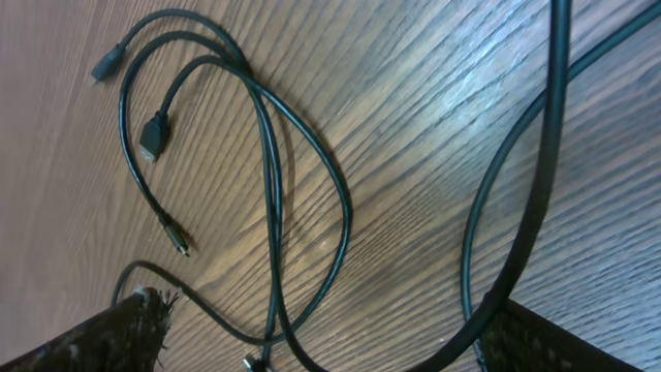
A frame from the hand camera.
I need to know if the spot at (224, 44) is closer than 10 centimetres to the camera. -> No
Range to the spot at (222, 253)? Answer in a sentence. -> Along the camera's viewing axis, the spot at (222, 253) is 23.4 centimetres out.
How far is the spot at (457, 301) from where the picture was taken? Answer in a sentence. -> From the viewpoint of this photo, the spot at (457, 301) is 15.7 centimetres away.
Tell which is farther away: the spot at (614, 133) or the spot at (32, 40). Answer in a sentence. -> Between the spot at (614, 133) and the spot at (32, 40), the one lying at greater depth is the spot at (32, 40).
Distance, the spot at (224, 44) to the spot at (32, 40)? Answer in a sentence. -> The segment joining the spot at (224, 44) and the spot at (32, 40) has a length of 25.8 centimetres.
Tell me how far into the scene the spot at (410, 127) sits, measured from the camera. Answer in a sentence. -> The spot at (410, 127) has a depth from the camera of 15.4 centimetres.
Tell me the distance from the viewpoint to the spot at (521, 35). Answer in a sentence. -> Judging by eye, the spot at (521, 35) is 12.7 centimetres from the camera.
